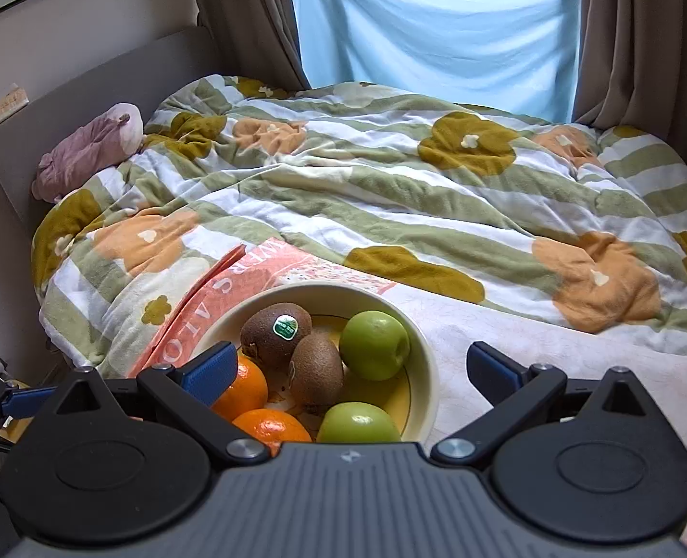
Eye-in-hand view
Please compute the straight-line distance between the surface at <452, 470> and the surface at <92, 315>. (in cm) About 80.4 cm, straight-line.
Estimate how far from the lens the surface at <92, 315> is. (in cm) 63.0 cm from the camera.
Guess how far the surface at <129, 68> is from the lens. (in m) Close to 0.953 m.
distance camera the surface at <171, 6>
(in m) Looks like 1.076 m.
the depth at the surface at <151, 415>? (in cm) 8.1 cm from the camera.
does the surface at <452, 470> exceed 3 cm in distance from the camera Yes.
